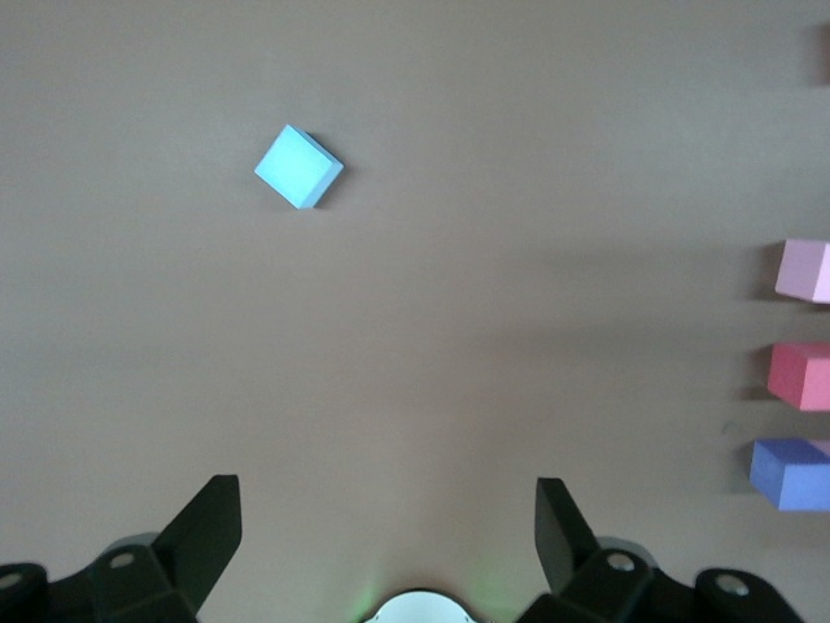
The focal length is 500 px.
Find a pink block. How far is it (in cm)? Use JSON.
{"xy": [799, 370], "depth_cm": 55.2}
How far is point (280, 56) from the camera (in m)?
0.547
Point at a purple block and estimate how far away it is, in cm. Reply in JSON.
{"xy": [791, 467], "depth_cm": 56.8}
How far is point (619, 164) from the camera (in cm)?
55.3
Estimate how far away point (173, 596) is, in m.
0.088
